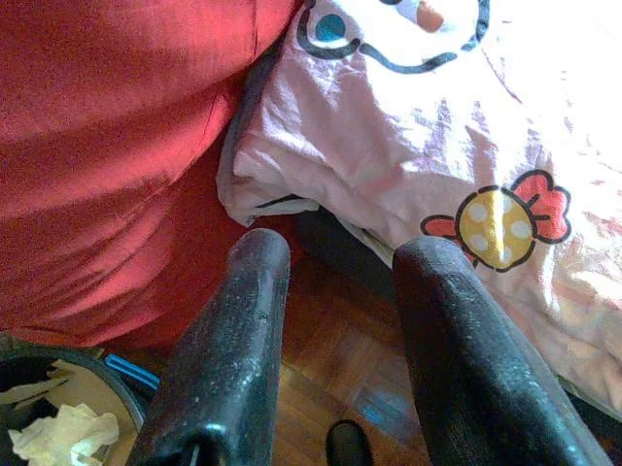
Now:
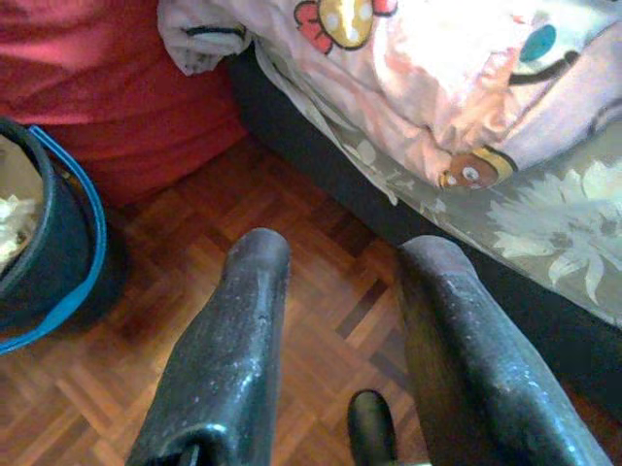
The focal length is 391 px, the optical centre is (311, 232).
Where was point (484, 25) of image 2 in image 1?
out of view
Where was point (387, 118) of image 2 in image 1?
[550, 336]
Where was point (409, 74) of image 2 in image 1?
[592, 306]
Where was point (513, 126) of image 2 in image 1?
out of view
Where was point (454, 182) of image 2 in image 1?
out of view
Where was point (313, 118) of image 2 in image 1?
hidden
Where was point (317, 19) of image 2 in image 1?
[456, 236]
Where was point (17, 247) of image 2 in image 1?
out of view
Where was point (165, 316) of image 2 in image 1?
out of view
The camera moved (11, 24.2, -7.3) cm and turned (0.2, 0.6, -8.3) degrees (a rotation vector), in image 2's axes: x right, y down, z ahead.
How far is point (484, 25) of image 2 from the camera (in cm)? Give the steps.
Match in image 1: out of view, so can't triangulate
Depth by eye ≈ 34.2 cm
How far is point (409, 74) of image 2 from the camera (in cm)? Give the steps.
Match in image 1: (592, 306)
Lens distortion: small
Without the rotation = (592, 306) rotated by (-0.2, -0.6, 8.3) degrees = (572, 346)
Parallax in y = 346 - 74 = 272 px
Pixels from centre = 346 - 232 = 114 px
Depth = (focal length · move down - pixels from centre · move ahead) / parallax = (391 · 24.2 - 114 · (-7.3)) / 272 = (9462.2 - (-832.2)) / 272 = 10294.4 / 272 = 37.8 cm
